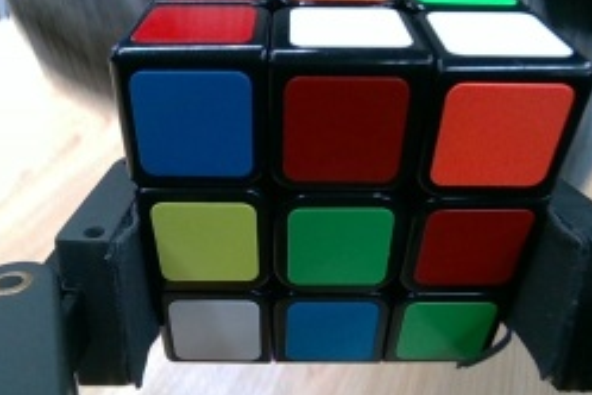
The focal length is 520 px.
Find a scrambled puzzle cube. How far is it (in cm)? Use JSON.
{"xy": [343, 160], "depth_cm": 7.7}
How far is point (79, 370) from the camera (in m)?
0.08
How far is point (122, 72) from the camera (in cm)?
7.1
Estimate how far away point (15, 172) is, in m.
0.34
